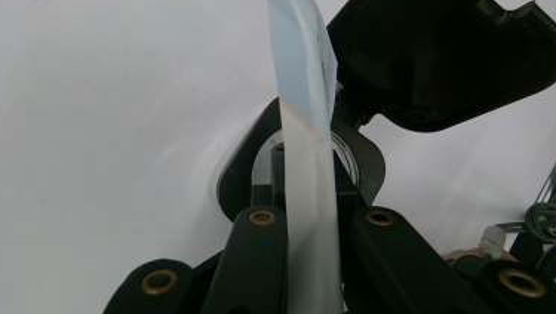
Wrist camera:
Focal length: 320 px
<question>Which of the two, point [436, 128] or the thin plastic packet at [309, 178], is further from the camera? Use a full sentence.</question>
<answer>Ranking point [436, 128] and the thin plastic packet at [309, 178] by depth, the farther comes out as point [436, 128].</answer>
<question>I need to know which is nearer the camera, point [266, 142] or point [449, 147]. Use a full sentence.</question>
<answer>From the camera's viewpoint, the closer of point [266, 142] and point [449, 147] is point [266, 142].</answer>
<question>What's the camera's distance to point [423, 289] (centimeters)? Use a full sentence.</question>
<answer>Looking through the camera, point [423, 289] is about 5.6 cm away.</answer>
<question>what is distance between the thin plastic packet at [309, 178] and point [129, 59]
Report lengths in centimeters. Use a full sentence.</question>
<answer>In the real scene, the thin plastic packet at [309, 178] and point [129, 59] are separated by 18.9 cm, point to point.</answer>
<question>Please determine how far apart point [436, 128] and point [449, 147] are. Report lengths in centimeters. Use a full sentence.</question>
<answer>Between point [436, 128] and point [449, 147], the distance is 14.9 cm.</answer>
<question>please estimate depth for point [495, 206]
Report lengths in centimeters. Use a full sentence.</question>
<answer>Point [495, 206] is at a depth of 29.4 cm.</answer>
